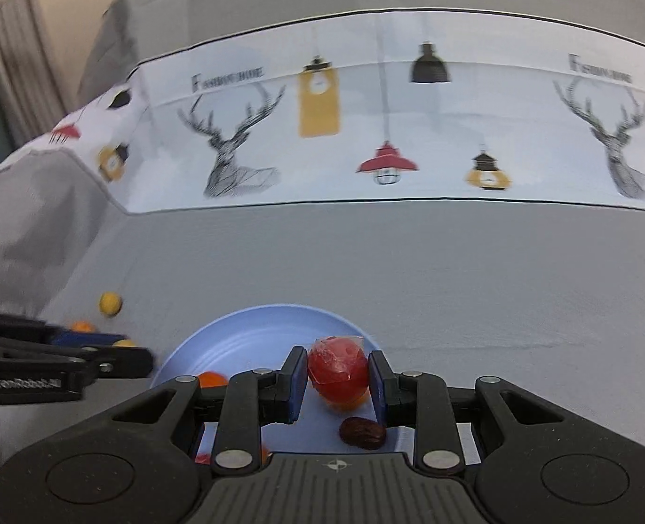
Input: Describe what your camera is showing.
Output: Your black gripper holds a shiny red, round item above a pale blue plate with a dark brown item on it, on a grey surface with a white printed border of deer and lamps, while part of another black gripper shows at the left.
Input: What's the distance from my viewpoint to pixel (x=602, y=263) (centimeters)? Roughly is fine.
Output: About 29 centimetres.
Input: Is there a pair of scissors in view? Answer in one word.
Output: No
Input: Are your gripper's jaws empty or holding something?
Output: Holding something
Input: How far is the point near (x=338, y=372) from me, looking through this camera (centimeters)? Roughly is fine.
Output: About 14 centimetres.
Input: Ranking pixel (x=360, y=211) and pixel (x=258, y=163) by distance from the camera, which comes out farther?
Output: Pixel (x=258, y=163).
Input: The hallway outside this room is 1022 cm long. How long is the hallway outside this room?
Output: The hallway outside this room is 1022 cm long.
